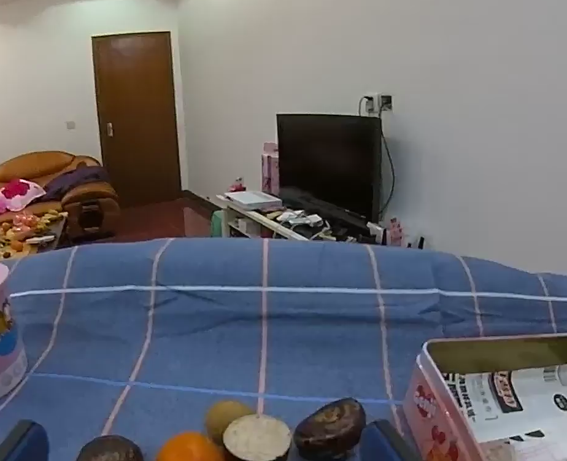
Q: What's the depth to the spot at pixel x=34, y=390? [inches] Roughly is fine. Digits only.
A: 8
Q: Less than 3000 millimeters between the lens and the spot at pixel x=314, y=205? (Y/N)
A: Y
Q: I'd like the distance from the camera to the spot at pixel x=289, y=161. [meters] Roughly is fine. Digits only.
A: 2.09
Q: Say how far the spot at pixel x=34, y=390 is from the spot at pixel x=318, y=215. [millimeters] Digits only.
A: 1719
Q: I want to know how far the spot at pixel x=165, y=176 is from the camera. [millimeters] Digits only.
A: 4316
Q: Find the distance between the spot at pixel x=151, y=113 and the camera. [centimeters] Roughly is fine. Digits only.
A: 406
